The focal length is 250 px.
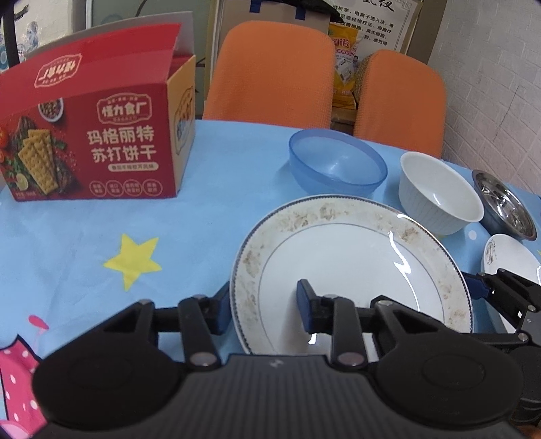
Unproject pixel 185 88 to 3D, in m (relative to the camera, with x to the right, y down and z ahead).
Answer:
(-0.087, -0.126, 0.197)

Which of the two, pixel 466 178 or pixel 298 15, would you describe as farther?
pixel 298 15

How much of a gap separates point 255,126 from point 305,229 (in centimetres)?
19.9

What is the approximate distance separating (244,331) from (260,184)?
15.2 cm

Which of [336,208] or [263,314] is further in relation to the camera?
[336,208]

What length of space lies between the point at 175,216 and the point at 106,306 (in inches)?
3.69

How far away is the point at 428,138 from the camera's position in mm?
750

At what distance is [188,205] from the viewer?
210mm

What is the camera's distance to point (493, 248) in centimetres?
20.9

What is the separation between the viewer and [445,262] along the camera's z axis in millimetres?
167

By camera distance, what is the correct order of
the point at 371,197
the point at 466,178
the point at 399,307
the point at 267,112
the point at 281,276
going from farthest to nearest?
the point at 267,112 → the point at 466,178 → the point at 371,197 → the point at 281,276 → the point at 399,307

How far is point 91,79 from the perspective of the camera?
0.122m

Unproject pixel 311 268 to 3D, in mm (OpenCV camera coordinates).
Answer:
(23, 31, 174)

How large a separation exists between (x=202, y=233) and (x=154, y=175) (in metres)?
0.066

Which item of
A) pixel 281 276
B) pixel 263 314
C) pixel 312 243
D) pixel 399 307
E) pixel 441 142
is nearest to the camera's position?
pixel 399 307

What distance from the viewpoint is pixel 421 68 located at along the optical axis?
25.15 inches

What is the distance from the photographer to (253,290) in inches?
5.77

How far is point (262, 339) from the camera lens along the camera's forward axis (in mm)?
131

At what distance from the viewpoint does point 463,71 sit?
2.284ft

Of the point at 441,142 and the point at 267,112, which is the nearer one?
the point at 267,112

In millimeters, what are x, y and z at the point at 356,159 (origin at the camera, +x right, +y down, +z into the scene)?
(85, -73, 263)

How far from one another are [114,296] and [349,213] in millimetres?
188

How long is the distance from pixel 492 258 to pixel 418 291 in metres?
0.141
